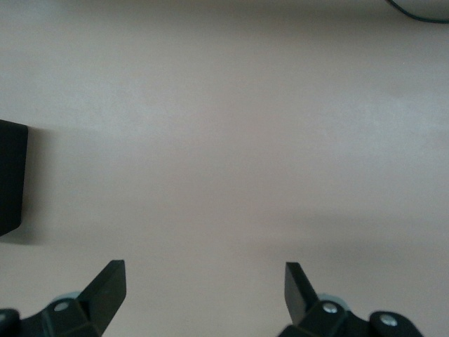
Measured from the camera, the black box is 52 cm away.
